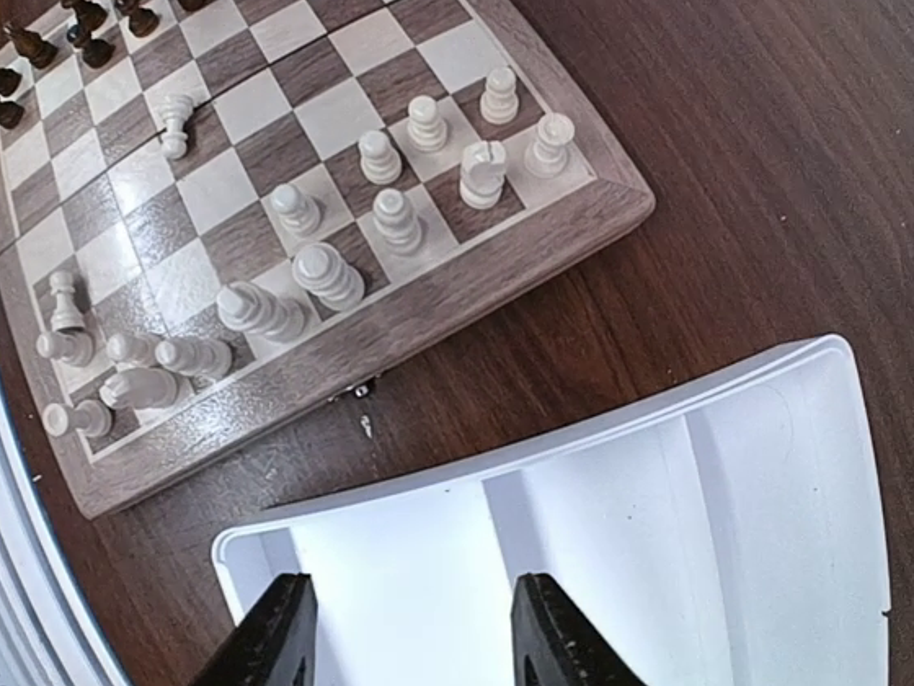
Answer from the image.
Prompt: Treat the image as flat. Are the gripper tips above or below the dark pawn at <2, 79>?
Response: The gripper tips appear below the dark pawn at <2, 79> in the image.

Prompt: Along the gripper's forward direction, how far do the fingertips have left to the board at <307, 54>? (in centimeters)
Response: Approximately 19.6 centimeters.

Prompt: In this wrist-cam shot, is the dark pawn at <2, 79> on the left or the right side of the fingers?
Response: I'd say left.

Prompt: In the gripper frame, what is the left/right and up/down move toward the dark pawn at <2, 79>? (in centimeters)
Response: To line the gripper up with the dark pawn at <2, 79> in its own frame, it should move 23.4 centimeters to the left and 11.0 centimeters up.

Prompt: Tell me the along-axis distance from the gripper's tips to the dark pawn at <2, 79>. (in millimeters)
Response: Roughly 210 millimeters.

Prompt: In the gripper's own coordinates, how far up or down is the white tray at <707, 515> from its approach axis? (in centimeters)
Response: The gripper's vertical error to the white tray at <707, 515>, expressed in its own frame, is 7.9 centimeters down.

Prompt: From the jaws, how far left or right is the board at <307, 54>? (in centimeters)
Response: Roughly 4.7 centimeters to the left for the board at <307, 54>.

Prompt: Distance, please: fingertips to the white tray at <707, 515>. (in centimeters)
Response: Approximately 17.8 centimeters.

